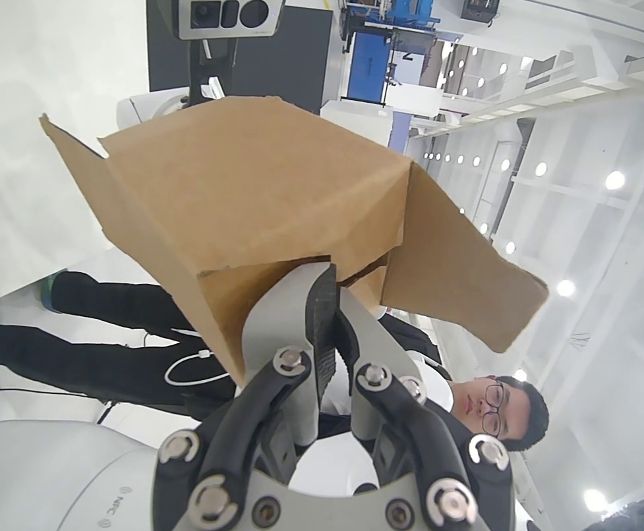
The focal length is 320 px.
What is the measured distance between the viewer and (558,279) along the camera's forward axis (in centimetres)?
456.2

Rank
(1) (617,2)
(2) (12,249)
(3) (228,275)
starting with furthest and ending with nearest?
1. (1) (617,2)
2. (2) (12,249)
3. (3) (228,275)

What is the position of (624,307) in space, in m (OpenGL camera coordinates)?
(3.668, -0.486, -3.489)

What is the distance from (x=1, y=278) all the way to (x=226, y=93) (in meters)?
0.37

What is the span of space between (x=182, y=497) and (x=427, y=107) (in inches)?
297.65

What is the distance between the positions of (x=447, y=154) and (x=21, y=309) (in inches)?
325.02

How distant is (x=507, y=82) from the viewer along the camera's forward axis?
608.6 centimetres

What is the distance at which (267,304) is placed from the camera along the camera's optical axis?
0.10 meters

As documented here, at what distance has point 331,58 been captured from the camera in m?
1.11

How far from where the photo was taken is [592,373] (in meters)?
3.51

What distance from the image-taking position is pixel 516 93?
591.9 cm

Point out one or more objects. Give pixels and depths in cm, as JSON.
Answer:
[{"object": "carton", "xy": [250, 192], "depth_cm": 12.2}]

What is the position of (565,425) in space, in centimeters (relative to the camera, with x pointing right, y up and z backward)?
(301.1, -196.1, -350.3)

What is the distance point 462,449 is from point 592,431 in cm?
466.7

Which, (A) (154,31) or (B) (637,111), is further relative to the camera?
(B) (637,111)

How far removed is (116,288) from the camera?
3.573ft

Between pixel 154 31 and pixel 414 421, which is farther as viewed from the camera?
pixel 154 31

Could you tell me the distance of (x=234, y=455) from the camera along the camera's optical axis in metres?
0.06
